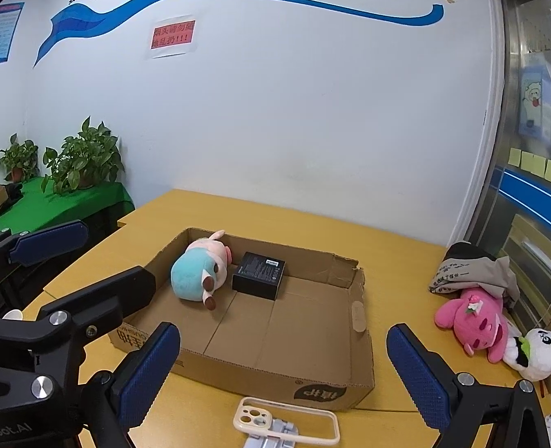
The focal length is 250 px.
From where the picture was taken, point <125, 213> is about 1237 millimeters away.
Looking through the camera, point <249, 86> is about 896 millimeters away.
Between point <416, 373> and point <326, 153>, the one that lies farther from the camera is point <326, 153>.
Comparing point <315, 325> and point <126, 211>, the smaller distance from the camera belongs to point <315, 325>.
The camera sees point <195, 109> at a depth of 971 millimeters.
The segment joining point <249, 86> and point <315, 325> has a length of 886 millimeters.
